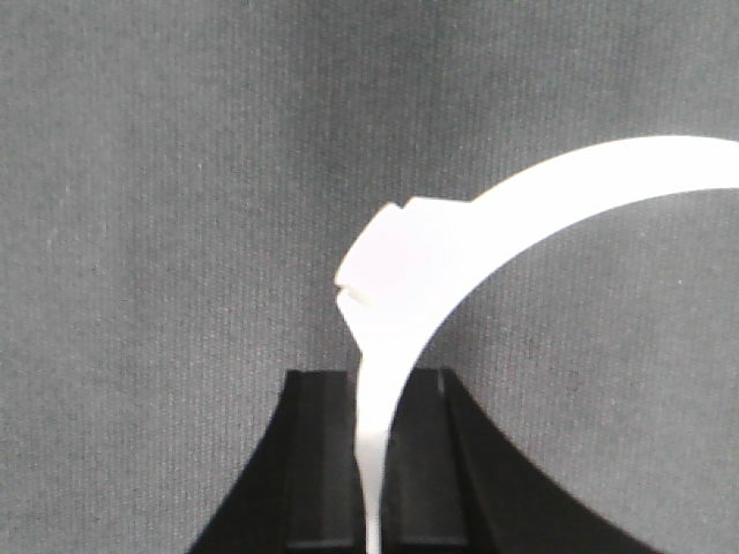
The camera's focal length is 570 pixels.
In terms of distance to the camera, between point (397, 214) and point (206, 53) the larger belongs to point (206, 53).
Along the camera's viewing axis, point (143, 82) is 20.6 cm out.
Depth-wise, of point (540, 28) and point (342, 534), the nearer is point (342, 534).
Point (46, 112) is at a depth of 21.1 cm.
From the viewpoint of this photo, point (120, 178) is 21.1 cm away.
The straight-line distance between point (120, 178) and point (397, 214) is 14.7 cm.
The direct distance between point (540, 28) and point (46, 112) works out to 17.7 cm.
